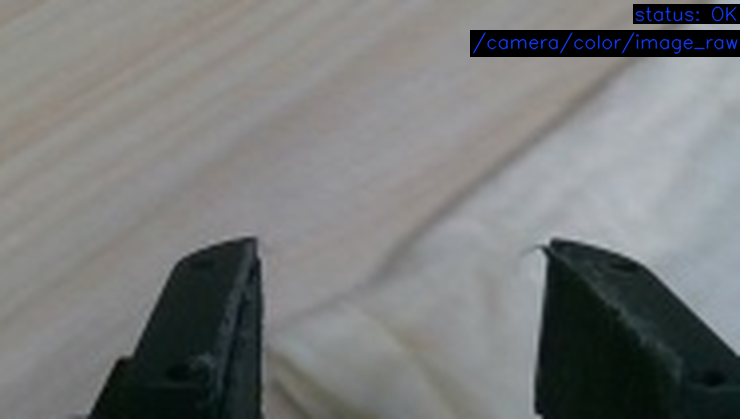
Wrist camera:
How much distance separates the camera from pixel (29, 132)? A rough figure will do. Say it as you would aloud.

seventeen centimetres

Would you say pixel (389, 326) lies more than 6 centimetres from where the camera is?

yep

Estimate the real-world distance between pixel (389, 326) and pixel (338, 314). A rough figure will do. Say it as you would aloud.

one centimetre

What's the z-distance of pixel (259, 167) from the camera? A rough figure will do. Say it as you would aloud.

seventeen centimetres

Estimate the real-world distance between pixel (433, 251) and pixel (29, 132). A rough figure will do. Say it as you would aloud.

eight centimetres

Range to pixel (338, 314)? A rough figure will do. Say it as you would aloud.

fifteen centimetres

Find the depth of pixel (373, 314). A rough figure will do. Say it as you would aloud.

fifteen centimetres

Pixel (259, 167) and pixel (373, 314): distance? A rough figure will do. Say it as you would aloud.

four centimetres

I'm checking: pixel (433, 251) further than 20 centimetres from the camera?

nope

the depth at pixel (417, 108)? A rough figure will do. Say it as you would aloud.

eighteen centimetres

